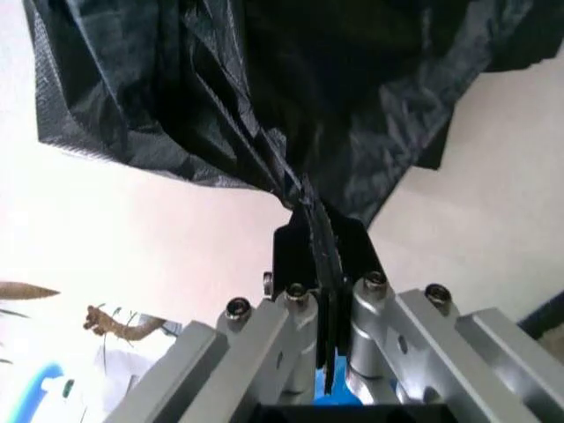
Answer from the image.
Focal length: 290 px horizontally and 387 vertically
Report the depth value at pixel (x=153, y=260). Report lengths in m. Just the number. 0.471
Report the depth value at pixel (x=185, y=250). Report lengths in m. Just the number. 0.456
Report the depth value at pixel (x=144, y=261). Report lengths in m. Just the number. 0.474
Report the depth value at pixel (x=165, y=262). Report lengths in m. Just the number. 0.471
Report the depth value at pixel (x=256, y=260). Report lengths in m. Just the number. 0.456
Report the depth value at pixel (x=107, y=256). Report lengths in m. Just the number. 0.476
